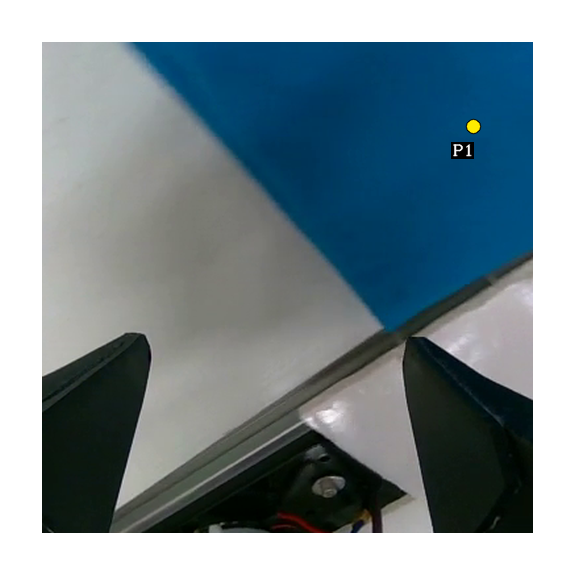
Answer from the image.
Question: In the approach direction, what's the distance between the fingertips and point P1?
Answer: approx. 7.2 cm

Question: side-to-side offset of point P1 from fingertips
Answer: 6.6 cm to the right

